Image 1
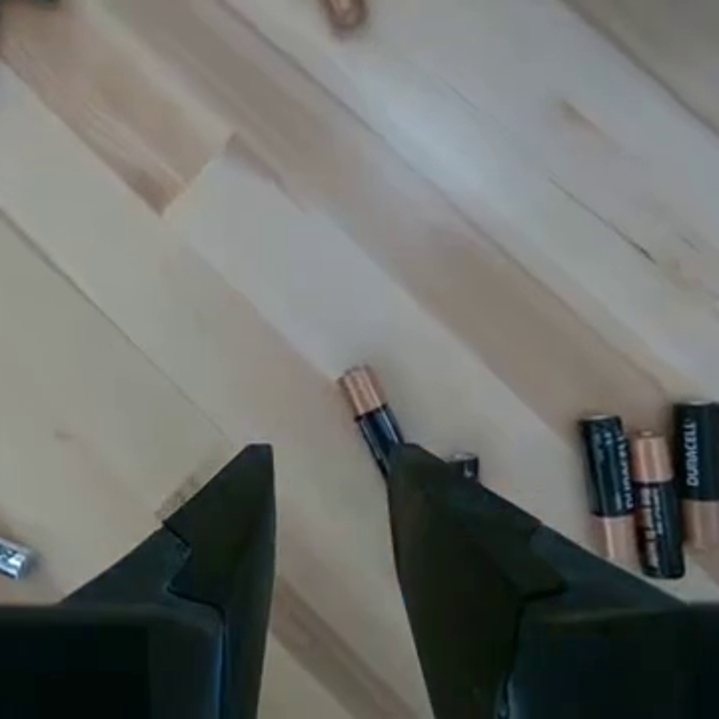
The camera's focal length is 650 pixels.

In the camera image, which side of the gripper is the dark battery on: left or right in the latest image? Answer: Right.
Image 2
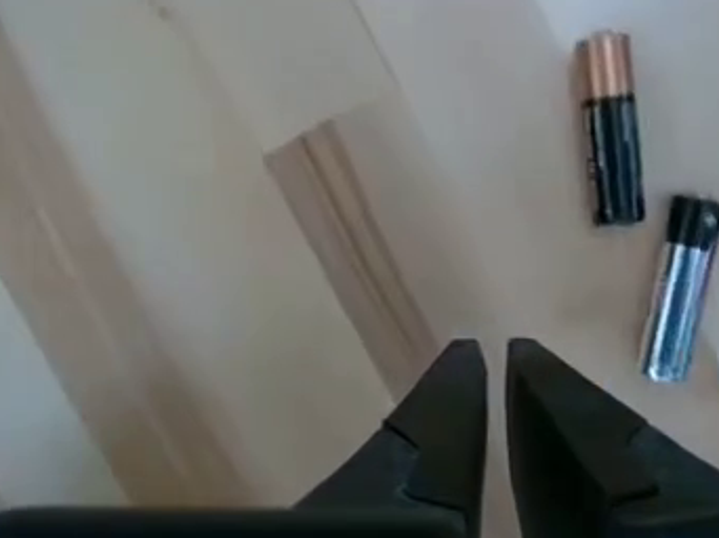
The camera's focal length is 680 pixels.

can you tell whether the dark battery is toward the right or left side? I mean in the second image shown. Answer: Right.
